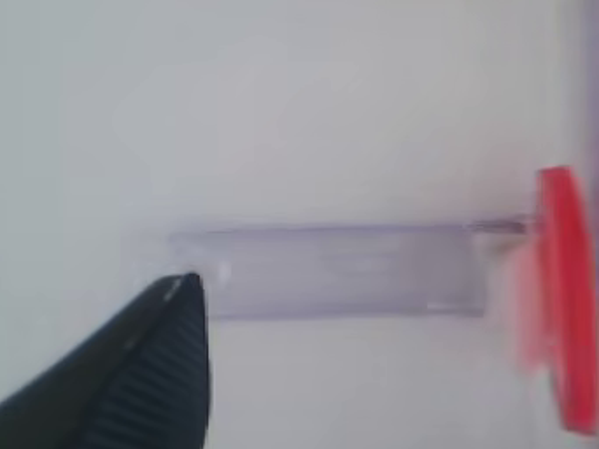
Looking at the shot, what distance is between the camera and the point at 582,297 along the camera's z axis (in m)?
0.229

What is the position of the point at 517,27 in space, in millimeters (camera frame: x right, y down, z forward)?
(76, -69, 290)

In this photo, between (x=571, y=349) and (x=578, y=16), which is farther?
(x=578, y=16)

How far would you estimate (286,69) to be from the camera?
30.7 centimetres

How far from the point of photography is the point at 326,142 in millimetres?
311

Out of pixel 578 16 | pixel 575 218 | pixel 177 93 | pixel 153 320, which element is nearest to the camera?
pixel 153 320

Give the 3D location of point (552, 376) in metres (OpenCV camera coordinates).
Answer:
(0.076, 0.045, 0.258)

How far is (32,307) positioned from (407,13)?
177 mm

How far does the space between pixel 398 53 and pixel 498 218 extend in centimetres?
6.9

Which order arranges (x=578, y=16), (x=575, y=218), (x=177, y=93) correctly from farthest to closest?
(x=177, y=93) → (x=578, y=16) → (x=575, y=218)

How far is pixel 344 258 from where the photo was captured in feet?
1.045

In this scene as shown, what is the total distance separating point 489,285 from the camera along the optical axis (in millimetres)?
311

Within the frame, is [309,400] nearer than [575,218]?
No

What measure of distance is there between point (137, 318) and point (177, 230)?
0.729 ft

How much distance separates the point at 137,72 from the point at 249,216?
6.6 cm

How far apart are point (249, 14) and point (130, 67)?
48 millimetres

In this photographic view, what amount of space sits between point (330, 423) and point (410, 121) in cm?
11.6

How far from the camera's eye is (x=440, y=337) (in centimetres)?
31.9

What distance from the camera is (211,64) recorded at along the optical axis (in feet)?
1.021

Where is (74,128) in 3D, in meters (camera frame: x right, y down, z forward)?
(-0.082, -0.035, 0.325)

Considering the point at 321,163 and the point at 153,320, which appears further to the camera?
the point at 321,163

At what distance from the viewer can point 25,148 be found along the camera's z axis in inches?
12.95

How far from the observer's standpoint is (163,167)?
1.058ft
